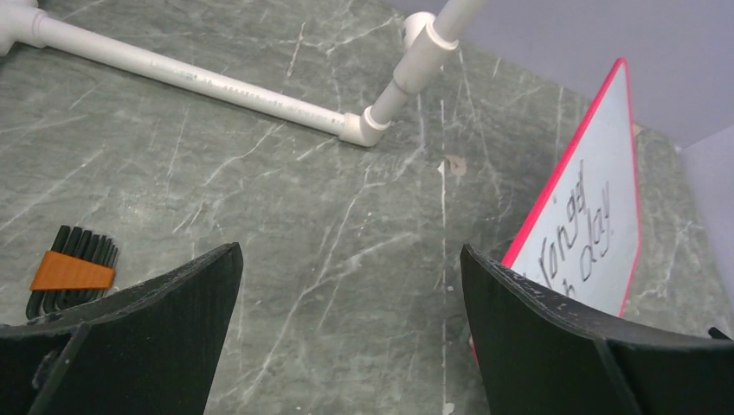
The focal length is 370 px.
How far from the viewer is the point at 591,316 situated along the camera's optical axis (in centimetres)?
8.0

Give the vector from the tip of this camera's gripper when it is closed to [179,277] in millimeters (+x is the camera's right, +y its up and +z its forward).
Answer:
(-46, -1, -45)

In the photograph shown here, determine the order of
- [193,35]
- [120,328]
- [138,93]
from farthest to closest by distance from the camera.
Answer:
1. [193,35]
2. [138,93]
3. [120,328]

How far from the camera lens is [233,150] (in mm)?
396

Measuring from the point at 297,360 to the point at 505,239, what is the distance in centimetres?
31.3

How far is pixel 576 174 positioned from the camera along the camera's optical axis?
0.322 meters

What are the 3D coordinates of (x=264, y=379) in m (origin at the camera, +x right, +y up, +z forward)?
(-0.088, -0.148, 0.323)

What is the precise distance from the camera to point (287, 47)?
484 millimetres

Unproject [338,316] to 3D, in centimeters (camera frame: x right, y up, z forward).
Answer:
(-2.7, -10.5, 37.1)

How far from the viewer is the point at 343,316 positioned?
372 mm

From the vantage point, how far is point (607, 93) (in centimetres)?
38.0

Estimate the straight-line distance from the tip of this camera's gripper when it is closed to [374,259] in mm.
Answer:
265

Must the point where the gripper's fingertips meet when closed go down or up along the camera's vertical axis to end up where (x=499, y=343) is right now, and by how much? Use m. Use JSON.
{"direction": "down", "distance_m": 0.020}

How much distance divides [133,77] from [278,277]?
0.257 m

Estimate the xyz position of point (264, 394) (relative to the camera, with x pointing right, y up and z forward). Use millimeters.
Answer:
(-87, -159, 319)

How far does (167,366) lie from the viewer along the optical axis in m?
0.095

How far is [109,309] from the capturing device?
8.3 centimetres

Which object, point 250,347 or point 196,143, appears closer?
point 250,347

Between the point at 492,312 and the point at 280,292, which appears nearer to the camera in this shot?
the point at 492,312

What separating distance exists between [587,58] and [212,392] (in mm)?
768

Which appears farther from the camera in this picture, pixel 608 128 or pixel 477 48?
pixel 477 48

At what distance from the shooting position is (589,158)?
13.65 inches

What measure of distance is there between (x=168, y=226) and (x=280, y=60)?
251 millimetres

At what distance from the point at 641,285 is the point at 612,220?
23.9 cm

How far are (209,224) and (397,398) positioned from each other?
248 millimetres

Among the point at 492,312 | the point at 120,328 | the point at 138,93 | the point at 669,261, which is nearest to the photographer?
the point at 120,328

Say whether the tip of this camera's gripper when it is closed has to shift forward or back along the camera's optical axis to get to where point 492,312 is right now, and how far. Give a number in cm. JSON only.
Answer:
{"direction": "back", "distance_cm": 3.9}
